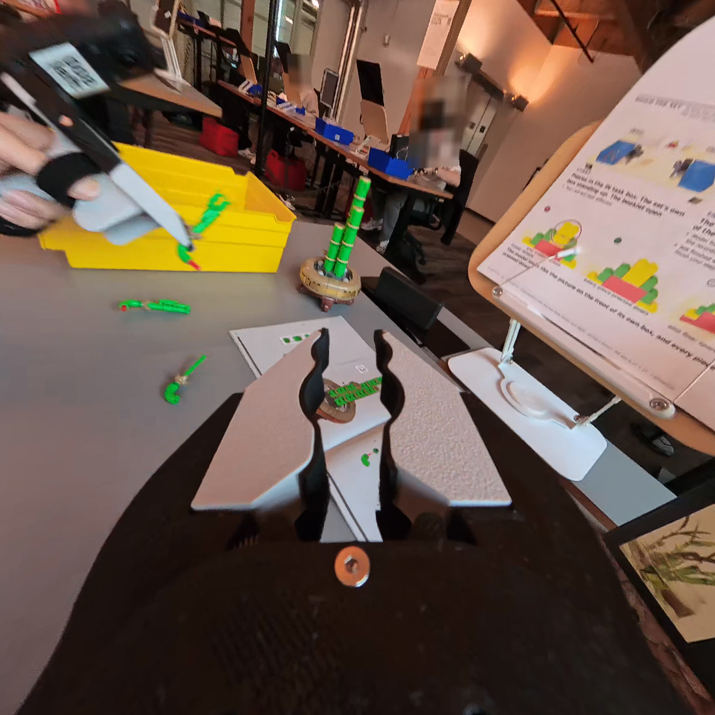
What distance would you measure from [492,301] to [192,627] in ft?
1.38

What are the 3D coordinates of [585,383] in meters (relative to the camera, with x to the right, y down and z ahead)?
(1.718, 0.195, 2.256)

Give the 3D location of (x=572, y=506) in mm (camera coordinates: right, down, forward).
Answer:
(45, 31, 63)

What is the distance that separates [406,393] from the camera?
0.309ft

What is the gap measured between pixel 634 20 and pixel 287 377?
6.58 meters

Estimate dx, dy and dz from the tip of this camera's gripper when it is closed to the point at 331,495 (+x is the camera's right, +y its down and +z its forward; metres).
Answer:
(-0.020, 0.129, 0.100)

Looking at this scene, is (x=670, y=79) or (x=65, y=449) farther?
(x=670, y=79)

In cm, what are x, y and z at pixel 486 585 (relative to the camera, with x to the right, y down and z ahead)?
(2.1, 3.6, 4.8)

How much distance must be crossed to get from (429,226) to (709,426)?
2.94 meters

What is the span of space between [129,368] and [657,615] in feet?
1.64

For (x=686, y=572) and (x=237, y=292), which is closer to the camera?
(x=686, y=572)

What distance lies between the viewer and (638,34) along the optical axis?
155.70 inches

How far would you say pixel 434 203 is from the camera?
8.682 ft

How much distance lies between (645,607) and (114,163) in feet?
1.77

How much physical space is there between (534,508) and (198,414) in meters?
0.28

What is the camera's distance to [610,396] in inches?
87.42

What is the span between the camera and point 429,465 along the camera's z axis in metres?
0.07

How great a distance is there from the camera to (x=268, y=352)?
1.198ft

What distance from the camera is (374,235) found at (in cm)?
322.6

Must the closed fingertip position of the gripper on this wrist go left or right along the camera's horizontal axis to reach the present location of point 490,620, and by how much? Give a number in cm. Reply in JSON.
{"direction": "right", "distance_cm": 2.1}

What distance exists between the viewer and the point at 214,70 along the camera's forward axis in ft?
15.22

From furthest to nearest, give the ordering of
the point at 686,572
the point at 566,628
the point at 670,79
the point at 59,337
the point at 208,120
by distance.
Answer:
the point at 208,120, the point at 670,79, the point at 59,337, the point at 686,572, the point at 566,628

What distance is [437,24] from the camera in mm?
2662

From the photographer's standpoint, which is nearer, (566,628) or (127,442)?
(566,628)

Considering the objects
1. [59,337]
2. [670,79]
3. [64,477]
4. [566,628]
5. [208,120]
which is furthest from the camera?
[208,120]

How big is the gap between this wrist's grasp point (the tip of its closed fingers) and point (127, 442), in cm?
21.5

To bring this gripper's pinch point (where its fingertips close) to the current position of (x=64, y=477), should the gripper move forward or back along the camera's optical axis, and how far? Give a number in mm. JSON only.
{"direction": "forward", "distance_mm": 54}
